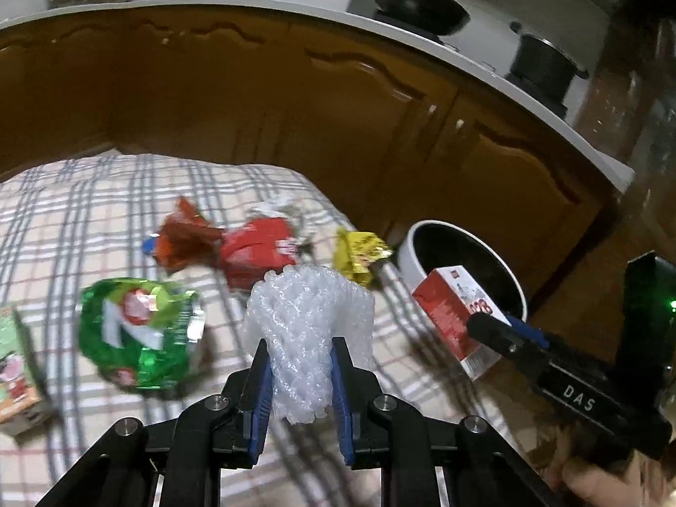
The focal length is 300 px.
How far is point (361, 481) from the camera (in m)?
0.162
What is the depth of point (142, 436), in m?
0.062
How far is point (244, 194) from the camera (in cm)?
35.3
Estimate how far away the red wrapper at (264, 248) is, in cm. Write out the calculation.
Physical size ≈ 6.3 cm
Endpoints: (222, 269), (292, 235)
Apparent size = sqrt((292 - 222)^2 + (269 - 235)^2) = 78 px
Distance = focal length * physical size / apparent size = 300 * 6.3 / 78 = 24.2 cm
